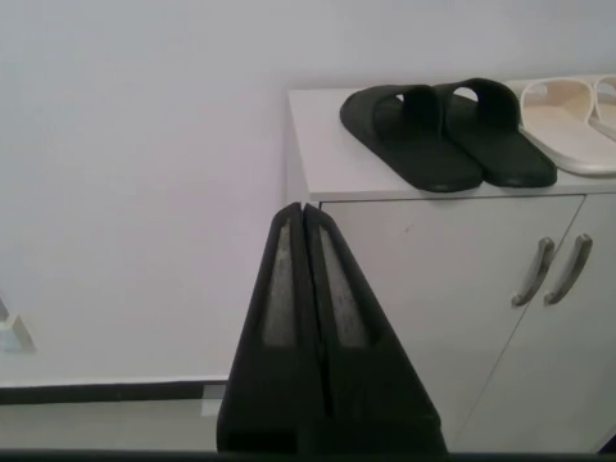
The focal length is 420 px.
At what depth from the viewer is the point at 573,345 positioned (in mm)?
451

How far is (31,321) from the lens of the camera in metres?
0.634

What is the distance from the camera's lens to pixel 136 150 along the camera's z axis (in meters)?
0.498

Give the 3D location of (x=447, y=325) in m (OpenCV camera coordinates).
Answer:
(0.129, 0.089, 0.404)

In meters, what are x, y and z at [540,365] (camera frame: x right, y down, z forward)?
(0.247, 0.144, 0.467)

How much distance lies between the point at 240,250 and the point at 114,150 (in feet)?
0.714

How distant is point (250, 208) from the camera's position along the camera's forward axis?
56.6 centimetres

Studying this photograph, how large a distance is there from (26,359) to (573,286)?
810 mm

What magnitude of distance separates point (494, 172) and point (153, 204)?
41.2 cm

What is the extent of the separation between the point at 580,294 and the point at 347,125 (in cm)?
26.3

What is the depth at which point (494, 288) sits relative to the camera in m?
0.381

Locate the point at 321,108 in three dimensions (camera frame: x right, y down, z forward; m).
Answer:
(0.012, -0.123, 0.425)

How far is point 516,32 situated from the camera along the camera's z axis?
495 millimetres

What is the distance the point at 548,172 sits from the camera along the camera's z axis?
0.316 m

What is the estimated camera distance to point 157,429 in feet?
2.450

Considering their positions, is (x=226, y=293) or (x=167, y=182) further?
(x=226, y=293)

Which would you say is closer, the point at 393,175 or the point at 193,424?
the point at 393,175

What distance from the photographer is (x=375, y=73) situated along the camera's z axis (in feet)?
1.619

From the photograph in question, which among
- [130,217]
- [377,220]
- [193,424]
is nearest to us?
[377,220]

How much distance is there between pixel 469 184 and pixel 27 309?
0.661 m

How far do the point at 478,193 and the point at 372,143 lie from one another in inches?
3.42

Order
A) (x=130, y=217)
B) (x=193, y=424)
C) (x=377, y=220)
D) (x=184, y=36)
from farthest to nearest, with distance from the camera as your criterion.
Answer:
(x=193, y=424)
(x=130, y=217)
(x=184, y=36)
(x=377, y=220)

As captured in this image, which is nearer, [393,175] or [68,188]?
[393,175]
